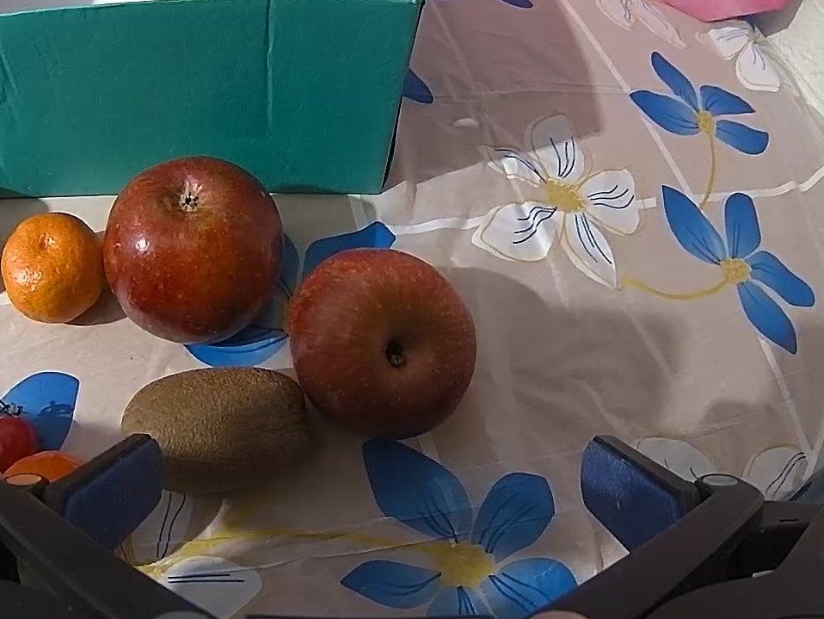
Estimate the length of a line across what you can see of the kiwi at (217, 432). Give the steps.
Actual size ~ 4.3 cm
Opposite edges: (202, 369), (232, 492)
Size in pixels = sqrt((232 - 202)**2 + (492 - 369)**2) = 127 px
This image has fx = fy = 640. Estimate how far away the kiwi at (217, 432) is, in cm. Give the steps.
Depth = focal length * actual size / size in pixels = 640 * 4.3 / 127 = 21.7 cm
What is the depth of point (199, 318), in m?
0.222
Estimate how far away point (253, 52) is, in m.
0.212
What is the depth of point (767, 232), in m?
0.323
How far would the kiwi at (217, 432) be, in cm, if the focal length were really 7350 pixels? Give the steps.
Depth = focal length * actual size / size in pixels = 7350 * 4.3 / 127 = 248.9 cm
